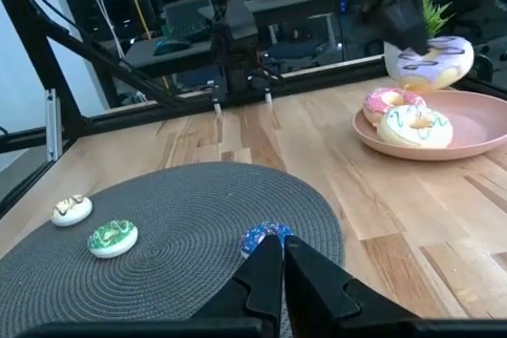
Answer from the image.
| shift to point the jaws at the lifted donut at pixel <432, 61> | 0.20 m to the right, 0.06 m up |
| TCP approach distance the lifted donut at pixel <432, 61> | 0.32 m |
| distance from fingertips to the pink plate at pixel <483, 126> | 0.44 m |
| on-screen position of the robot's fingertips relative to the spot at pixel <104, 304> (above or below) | Above |
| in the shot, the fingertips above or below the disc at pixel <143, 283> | Above |
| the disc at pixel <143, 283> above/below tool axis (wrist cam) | 0.14 m down |
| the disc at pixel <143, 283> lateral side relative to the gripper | Left |
